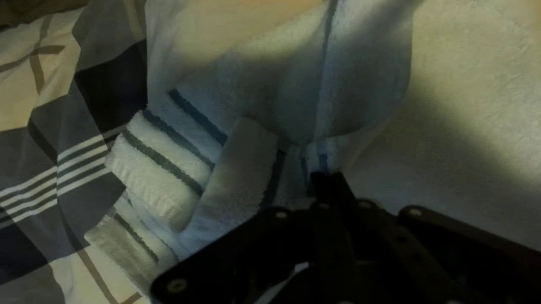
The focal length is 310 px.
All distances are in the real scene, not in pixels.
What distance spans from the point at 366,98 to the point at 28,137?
32.3cm

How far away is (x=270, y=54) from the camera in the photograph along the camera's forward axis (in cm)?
19.1

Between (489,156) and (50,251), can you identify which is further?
(50,251)

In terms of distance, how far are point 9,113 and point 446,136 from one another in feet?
1.310

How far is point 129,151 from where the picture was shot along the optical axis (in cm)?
20.9

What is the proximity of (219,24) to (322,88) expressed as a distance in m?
0.091

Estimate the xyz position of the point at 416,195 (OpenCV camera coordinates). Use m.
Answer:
(0.094, 0.027, 0.204)

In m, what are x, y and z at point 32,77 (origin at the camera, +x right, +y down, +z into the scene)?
(-0.248, -0.080, 0.320)

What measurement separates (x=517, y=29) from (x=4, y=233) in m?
0.481

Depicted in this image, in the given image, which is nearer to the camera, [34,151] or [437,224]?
[437,224]

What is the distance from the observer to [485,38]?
20.0cm

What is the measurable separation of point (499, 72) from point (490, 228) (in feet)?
0.329

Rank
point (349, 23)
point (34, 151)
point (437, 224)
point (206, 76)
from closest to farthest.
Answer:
point (437, 224) < point (349, 23) < point (206, 76) < point (34, 151)

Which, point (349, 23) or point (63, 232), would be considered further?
point (63, 232)

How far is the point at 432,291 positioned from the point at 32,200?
0.370m

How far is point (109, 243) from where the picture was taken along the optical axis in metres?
0.272

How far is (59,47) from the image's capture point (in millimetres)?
322

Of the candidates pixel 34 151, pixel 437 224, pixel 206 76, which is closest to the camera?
pixel 437 224

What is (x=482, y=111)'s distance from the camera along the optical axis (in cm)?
20.0

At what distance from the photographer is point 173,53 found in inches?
8.95

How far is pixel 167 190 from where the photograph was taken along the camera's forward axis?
0.672 ft

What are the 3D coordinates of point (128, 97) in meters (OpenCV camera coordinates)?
(-0.135, -0.053, 0.289)

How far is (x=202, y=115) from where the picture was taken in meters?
0.200
